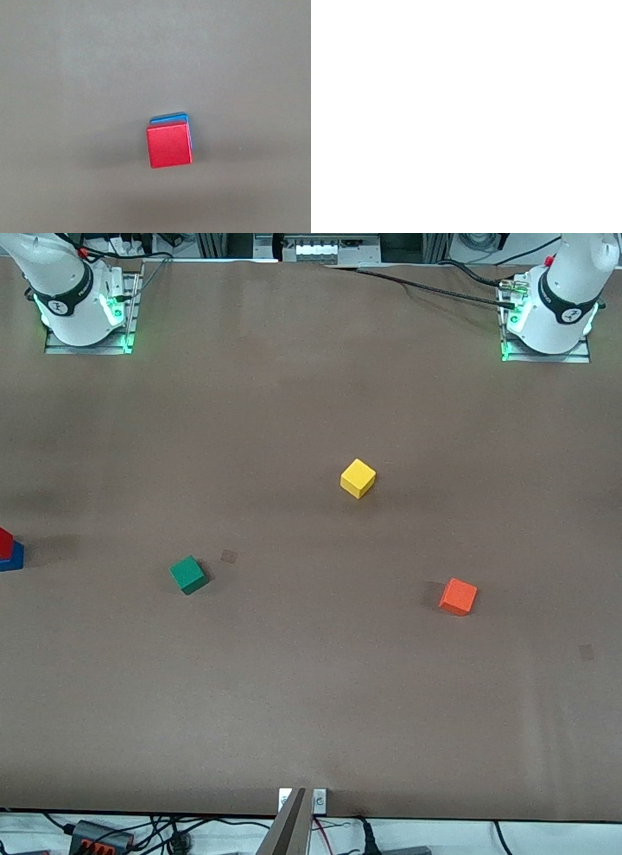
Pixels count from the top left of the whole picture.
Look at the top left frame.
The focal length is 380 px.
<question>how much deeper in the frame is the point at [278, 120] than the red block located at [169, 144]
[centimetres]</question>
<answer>9 centimeters</answer>
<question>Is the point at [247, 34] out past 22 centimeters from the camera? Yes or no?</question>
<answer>yes</answer>
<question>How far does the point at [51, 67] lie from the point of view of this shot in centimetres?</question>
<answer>53 centimeters</answer>
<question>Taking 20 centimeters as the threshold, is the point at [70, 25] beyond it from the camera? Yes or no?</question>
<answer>yes</answer>
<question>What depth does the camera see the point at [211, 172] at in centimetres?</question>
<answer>54 centimeters</answer>
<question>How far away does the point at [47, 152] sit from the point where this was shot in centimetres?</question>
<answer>54 centimeters</answer>
